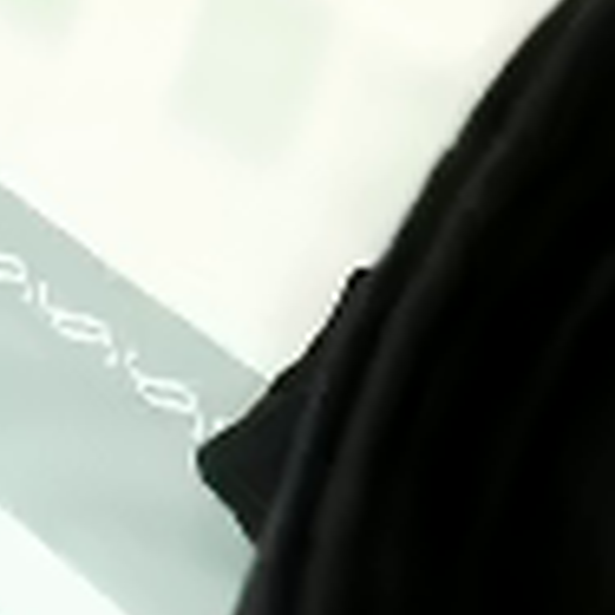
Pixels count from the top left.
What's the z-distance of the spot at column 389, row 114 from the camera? ~32.7 cm
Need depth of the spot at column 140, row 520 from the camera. ~37.8 cm
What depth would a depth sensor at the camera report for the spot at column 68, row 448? ~39.5 cm
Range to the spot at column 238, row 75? ~35.4 cm
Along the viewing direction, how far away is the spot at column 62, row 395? ~39.7 cm
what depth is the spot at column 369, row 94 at ~33.0 cm
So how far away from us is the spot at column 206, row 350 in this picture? ~36.3 cm
